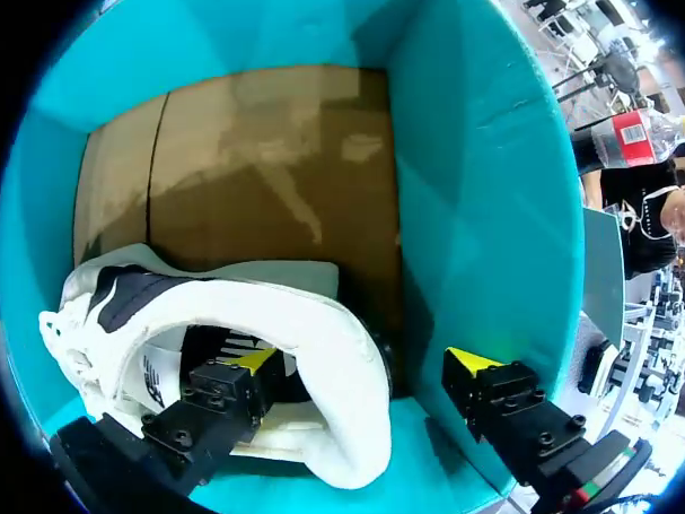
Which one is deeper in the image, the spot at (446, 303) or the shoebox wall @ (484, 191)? The spot at (446, 303).
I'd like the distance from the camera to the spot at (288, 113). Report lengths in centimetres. 16.0 centimeters.
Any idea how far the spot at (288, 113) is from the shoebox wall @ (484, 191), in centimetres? 15.5 centimeters.
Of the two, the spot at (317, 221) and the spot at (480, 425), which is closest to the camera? The spot at (480, 425).
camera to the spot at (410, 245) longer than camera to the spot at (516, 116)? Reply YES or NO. YES.
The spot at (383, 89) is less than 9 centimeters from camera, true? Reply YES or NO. NO.
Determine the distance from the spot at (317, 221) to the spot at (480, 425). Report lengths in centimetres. 15.3 centimeters.
